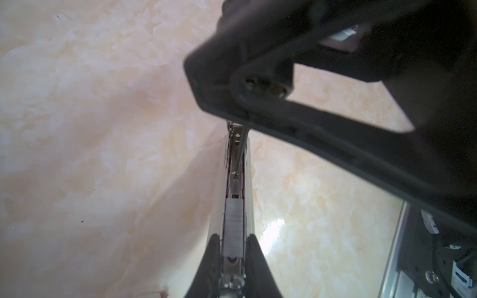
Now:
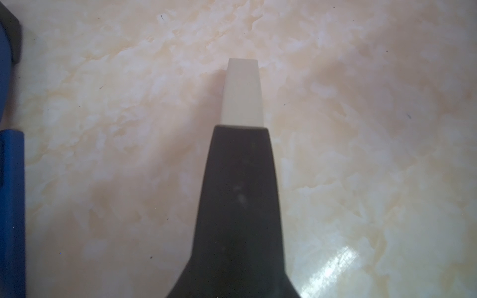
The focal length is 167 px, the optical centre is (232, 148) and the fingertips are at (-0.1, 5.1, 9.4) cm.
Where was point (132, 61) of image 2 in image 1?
[30, 59]
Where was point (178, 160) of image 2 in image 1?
[97, 143]
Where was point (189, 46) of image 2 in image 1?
[93, 47]
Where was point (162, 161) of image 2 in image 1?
[81, 146]
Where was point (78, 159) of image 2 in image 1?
out of view
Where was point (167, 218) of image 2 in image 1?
[93, 189]
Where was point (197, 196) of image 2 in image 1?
[119, 167]
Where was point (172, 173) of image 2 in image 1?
[92, 154]
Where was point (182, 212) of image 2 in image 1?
[107, 181]
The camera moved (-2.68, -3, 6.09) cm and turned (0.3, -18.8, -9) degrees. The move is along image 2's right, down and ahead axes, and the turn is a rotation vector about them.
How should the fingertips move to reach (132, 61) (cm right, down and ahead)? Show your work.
Same point in image 1: (30, 59)
Lens distortion: small
With the camera's turn undone = (30, 59) rotated by (-0.3, 18.8, 9) degrees = (140, 62)
Parallax in x = 140 - 132 = 8 px, too small to triangulate
Depth ≈ 17.0 cm
Right of the camera ≈ -10.1 cm
Down from the camera ≈ -8.3 cm
From the fingertips = (right, down, depth) - fingertips = (-10.1, -8.3, 17.0) - (-0.1, 5.1, 9.4) = (-10.0, -13.4, 7.6) cm
If I closed now, would that point be between the fingertips? no
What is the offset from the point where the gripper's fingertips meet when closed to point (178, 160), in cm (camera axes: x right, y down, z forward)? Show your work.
Same point in image 1: (97, 143)
Lens distortion: small
With the camera's turn undone = (97, 143) rotated by (-0.3, 18.8, 9) degrees = (172, 131)
Parallax in y = 131 - 160 = -29 px
Pixels from centre = 131 - 148 = -17 px
Depth = (focal length · move down - pixels from centre · move ahead) / parallax = (167 · (-3) - (-17) · 6.09) / (-29) = (-501 - (-103.53)) / (-29) = -397.47 / (-29) = 13.7 cm
Right of the camera = (x - centre x) · depth / focal length = (178 - 232) · 13.7 / 167 = -4.4 cm
Down from the camera = (y - centre y) · depth / focal length = (160 - 148) · 13.7 / 167 = 1.0 cm
From the fingertips = (right, down, depth) - fingertips = (-4.4, 1.0, 13.7) - (-0.1, 5.1, 9.4) = (-4.3, -4.1, 4.3) cm
If I closed now, would that point be between the fingertips? no
